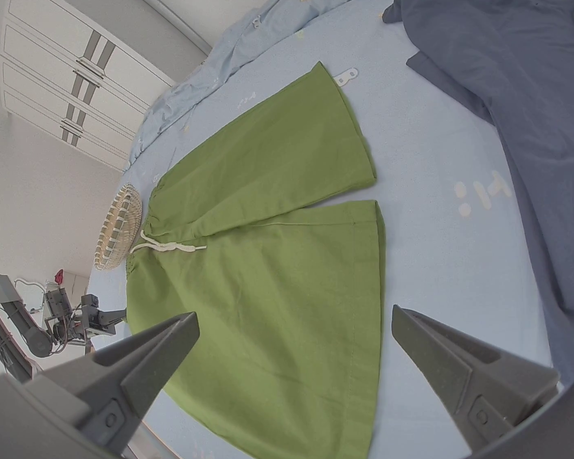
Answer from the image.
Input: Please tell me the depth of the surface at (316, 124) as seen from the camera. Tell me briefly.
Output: The depth is 250 millimeters.
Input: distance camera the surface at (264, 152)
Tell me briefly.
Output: 282 millimeters or so.
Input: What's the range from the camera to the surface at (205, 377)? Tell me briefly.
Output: Roughly 213 millimeters from the viewpoint.
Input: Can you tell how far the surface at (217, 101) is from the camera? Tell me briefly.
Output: The camera is 510 millimeters from the surface at (217, 101).
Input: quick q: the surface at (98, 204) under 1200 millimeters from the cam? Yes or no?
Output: No.
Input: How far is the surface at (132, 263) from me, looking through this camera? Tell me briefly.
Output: Approximately 373 millimeters.
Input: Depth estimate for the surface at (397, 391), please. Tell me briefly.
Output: 127 millimeters from the camera.
